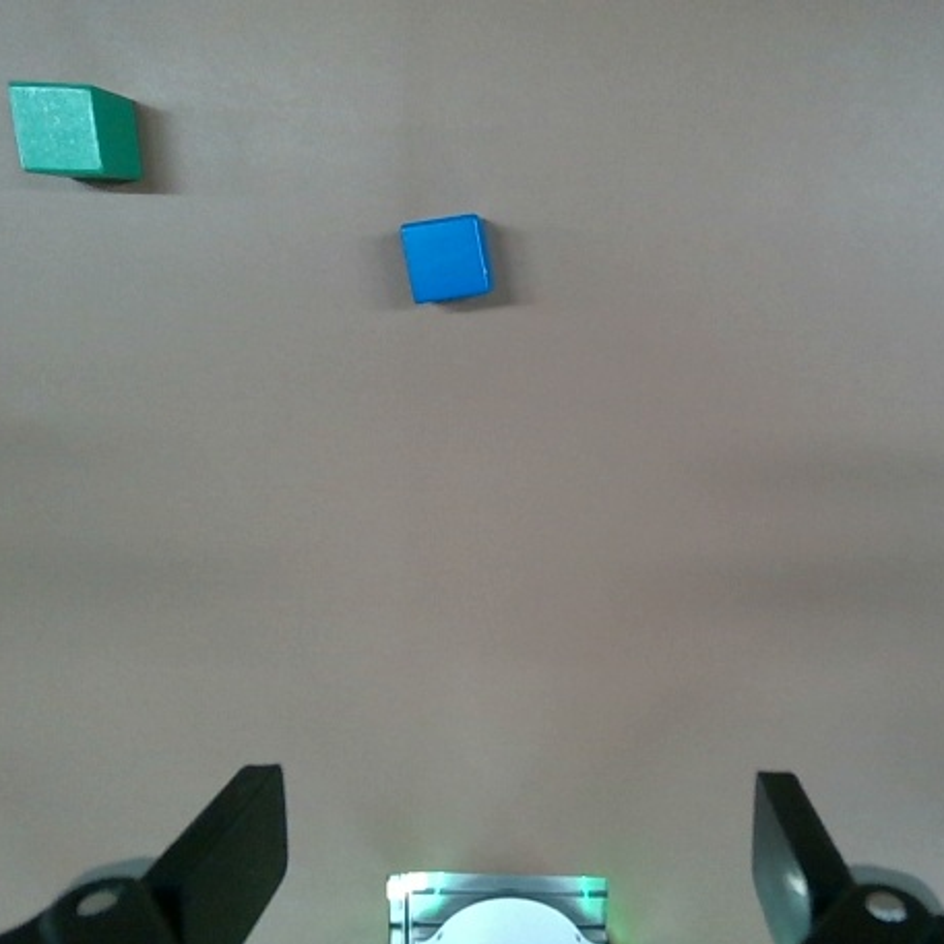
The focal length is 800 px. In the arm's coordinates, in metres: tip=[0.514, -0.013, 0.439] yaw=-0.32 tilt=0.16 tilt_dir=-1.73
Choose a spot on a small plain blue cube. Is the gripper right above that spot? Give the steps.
Small plain blue cube: pixel (445, 248)
Where the gripper would land: (544, 418)
Offset right in the image ~ -0.061 m
Offset up in the image ~ 0.119 m
Image right, in the arm's axes = (cos(yaw), sin(yaw)) = (cos(-0.32), sin(-0.32)) = (0.949, -0.315)
Image up, in the arm's axes = (-sin(yaw), cos(yaw)) = (0.315, 0.949)
Move = offset right * image right + offset up * image up = -0.061 * (0.949, -0.315) + 0.119 * (0.315, 0.949) = (-0.020, 0.132) m
New position = tip + move = (0.514, -0.013) + (-0.020, 0.132) = (0.494, 0.119) m
Distance to move = sqrt((-0.020)**2 + 0.132**2) = 0.134 m
Lined up (within 0.02 m)? 0.134 >= 0.02, so no
